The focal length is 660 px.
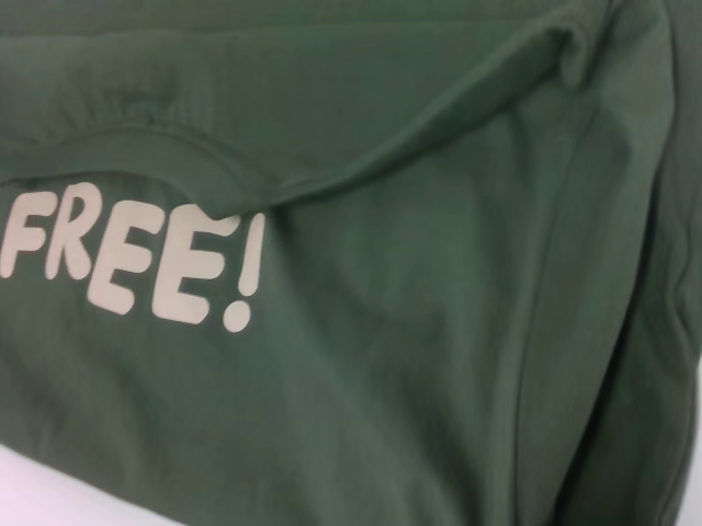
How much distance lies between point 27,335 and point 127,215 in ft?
0.255

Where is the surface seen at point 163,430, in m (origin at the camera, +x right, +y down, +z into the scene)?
(-0.082, 0.070, 0.284)

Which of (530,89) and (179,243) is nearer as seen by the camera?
(530,89)

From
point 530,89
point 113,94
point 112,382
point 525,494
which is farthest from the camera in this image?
point 113,94

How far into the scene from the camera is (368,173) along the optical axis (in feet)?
0.883

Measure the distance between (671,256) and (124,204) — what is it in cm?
24.4

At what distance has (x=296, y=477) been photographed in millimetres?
251

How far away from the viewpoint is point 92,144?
349mm

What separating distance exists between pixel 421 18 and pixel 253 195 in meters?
0.103

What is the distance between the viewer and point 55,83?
1.193 feet

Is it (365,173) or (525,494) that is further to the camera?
(365,173)

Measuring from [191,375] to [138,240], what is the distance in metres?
0.075

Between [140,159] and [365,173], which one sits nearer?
[365,173]

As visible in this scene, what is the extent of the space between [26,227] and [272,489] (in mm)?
202

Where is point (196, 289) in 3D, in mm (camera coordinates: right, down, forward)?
(-71, 11, 295)

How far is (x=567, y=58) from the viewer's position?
0.799ft

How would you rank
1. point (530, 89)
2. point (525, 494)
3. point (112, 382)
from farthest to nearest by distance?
point (112, 382)
point (530, 89)
point (525, 494)

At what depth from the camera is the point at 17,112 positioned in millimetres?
377

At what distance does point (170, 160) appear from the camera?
32.1cm

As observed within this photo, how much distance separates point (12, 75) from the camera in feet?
1.261

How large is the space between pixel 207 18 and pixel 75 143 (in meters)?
0.097

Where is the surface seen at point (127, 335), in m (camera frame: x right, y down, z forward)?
(-0.106, 0.033, 0.307)

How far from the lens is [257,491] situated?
0.847 ft
